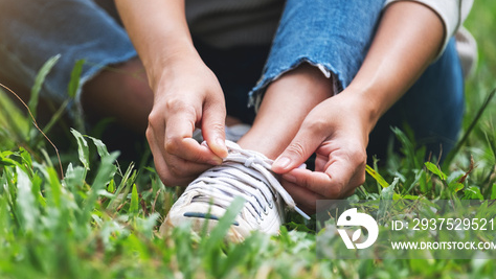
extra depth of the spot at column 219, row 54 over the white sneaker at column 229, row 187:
29.1 centimetres
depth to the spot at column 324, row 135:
95.2 centimetres
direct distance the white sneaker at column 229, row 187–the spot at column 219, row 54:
32.9 centimetres
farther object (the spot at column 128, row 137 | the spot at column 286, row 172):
The spot at column 128, row 137
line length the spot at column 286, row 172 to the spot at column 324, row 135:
5.2 centimetres
